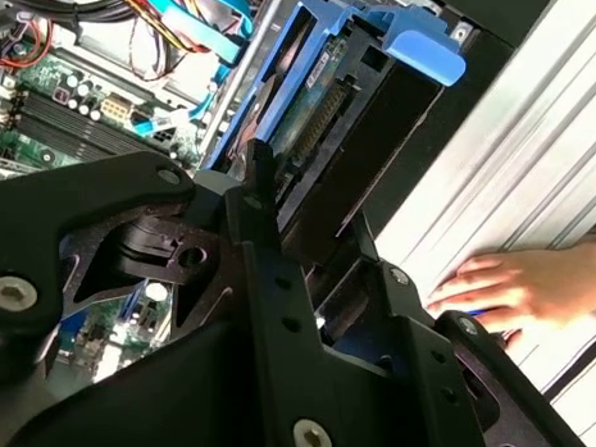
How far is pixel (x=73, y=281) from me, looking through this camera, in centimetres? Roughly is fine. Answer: 9
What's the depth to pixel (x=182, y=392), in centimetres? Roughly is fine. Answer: 7
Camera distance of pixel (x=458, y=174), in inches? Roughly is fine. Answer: 18
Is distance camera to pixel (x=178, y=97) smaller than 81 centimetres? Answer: yes
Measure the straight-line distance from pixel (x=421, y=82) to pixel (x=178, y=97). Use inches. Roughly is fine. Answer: 12
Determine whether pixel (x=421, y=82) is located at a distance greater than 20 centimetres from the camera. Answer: no
